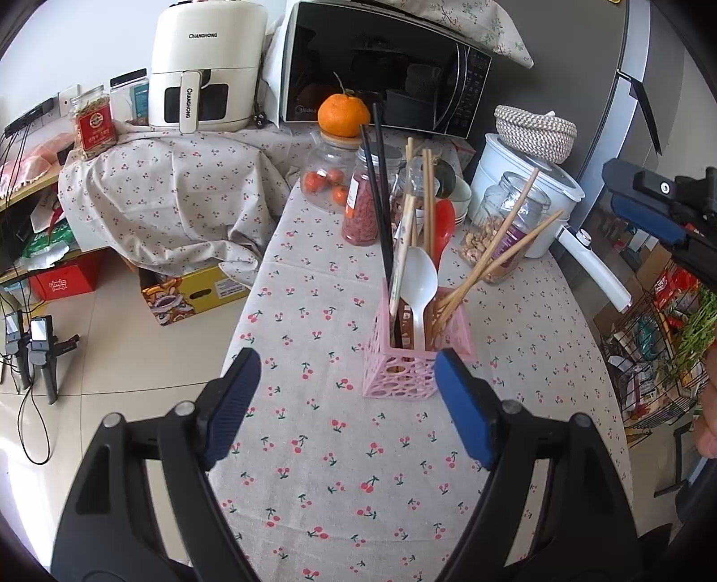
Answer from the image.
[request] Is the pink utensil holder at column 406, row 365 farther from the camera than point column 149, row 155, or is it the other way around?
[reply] Point column 149, row 155
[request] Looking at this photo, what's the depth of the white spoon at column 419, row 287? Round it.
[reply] About 22cm
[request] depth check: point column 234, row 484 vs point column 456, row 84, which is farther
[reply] Point column 456, row 84
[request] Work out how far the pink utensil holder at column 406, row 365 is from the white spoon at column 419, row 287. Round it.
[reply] About 6cm
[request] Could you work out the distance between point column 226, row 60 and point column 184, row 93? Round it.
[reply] About 11cm
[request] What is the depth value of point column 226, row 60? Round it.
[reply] About 34cm
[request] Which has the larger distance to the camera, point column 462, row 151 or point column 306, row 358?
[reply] Point column 462, row 151
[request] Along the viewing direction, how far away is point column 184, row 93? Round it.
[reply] About 32cm
